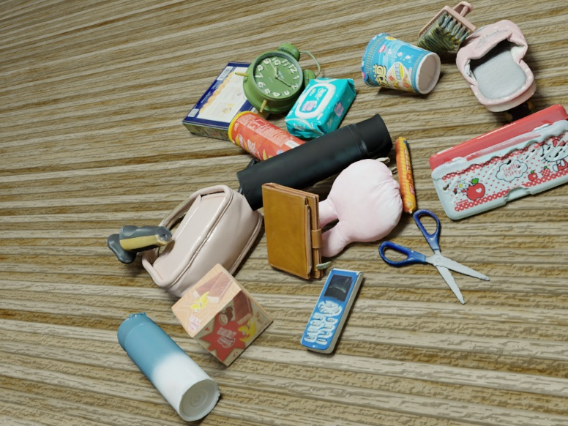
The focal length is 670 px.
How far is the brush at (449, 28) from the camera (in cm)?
114.4
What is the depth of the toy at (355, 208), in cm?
100.0
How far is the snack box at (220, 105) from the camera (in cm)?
136.8
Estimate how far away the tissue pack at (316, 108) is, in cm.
121.9
